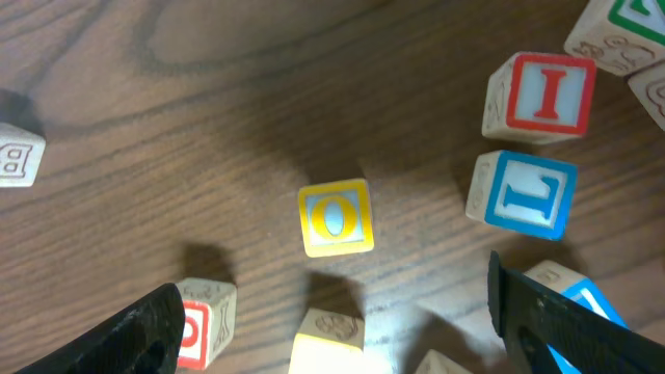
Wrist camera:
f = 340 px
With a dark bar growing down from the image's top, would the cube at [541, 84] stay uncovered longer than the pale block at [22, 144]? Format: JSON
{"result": "no"}
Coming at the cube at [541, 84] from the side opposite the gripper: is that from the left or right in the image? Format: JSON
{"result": "right"}
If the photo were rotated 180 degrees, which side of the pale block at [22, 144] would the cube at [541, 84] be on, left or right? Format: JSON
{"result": "left"}
